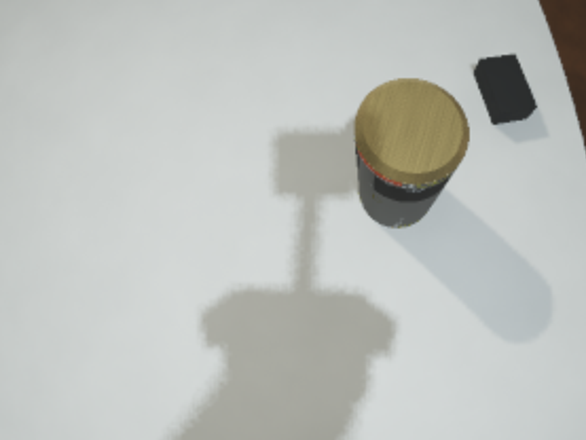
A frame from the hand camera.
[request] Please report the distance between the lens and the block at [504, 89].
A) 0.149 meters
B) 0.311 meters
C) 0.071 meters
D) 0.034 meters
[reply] B) 0.311 meters
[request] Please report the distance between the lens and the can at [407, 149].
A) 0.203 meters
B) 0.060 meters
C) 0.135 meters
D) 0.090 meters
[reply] A) 0.203 meters
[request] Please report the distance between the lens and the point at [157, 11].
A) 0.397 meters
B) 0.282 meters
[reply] A) 0.397 meters
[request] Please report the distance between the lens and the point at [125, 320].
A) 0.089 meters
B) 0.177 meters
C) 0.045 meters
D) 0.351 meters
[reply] D) 0.351 meters
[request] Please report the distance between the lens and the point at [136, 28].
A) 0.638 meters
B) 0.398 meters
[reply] B) 0.398 meters
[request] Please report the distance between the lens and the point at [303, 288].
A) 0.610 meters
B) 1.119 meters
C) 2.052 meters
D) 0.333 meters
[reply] D) 0.333 meters
